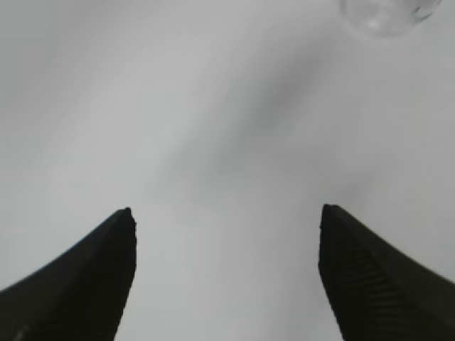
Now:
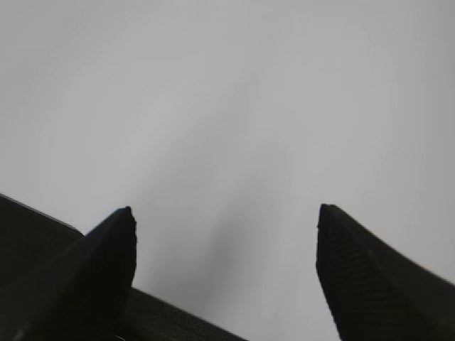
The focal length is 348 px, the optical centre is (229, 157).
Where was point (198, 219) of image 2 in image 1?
out of view
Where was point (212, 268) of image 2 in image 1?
out of view
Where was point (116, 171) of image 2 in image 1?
out of view
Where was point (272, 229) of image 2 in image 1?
out of view
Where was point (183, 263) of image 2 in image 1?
out of view
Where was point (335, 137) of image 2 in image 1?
out of view
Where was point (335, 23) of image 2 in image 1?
out of view
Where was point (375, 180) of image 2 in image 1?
out of view
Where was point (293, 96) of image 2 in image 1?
out of view
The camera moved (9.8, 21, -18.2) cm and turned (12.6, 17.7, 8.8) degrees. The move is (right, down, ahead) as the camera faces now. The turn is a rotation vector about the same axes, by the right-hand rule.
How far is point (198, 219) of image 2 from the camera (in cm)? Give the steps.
Same point in image 1: out of view, so can't triangulate
Depth ≈ 34.4 cm
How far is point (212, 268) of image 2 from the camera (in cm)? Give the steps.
Same point in image 1: out of view, so can't triangulate
Depth ≈ 32.4 cm
